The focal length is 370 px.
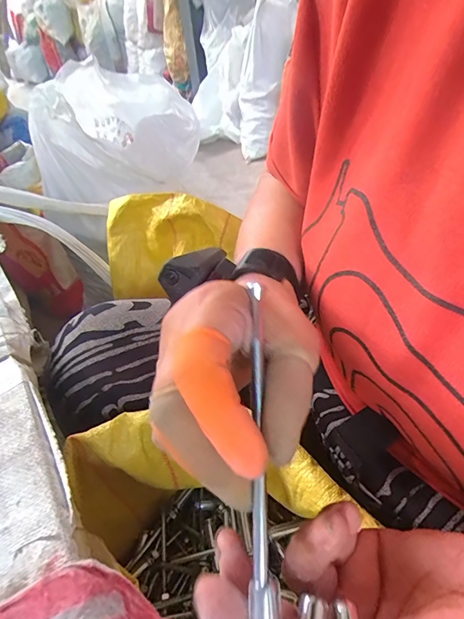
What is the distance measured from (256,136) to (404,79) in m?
1.70

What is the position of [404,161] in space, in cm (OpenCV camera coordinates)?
(9.0, -7.7, 19.4)

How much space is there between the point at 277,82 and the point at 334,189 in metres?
1.53

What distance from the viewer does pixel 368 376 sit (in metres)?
0.23

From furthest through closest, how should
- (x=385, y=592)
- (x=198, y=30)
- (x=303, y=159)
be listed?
(x=198, y=30), (x=303, y=159), (x=385, y=592)

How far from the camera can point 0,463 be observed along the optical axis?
0.24 metres

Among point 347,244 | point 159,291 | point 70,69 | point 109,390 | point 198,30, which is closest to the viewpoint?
point 347,244

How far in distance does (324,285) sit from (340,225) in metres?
0.04

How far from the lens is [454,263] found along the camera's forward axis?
179 mm

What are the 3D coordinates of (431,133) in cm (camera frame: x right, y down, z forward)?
(9.9, -8.7, 18.3)

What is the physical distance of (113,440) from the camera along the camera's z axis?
31.5cm

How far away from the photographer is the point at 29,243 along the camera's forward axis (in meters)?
0.91

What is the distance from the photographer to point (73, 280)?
41.75 inches

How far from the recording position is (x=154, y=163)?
828mm

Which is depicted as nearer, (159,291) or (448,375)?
(448,375)

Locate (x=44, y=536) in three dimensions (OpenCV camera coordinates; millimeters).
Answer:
(-106, 128, 210)

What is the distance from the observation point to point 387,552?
0.583ft

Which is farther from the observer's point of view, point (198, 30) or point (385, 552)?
point (198, 30)

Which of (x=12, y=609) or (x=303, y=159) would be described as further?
(x=303, y=159)

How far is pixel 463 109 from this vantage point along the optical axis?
0.568ft

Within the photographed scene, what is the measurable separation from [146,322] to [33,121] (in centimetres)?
64.4

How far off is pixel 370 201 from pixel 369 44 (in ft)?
0.28

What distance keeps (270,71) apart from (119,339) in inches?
60.58
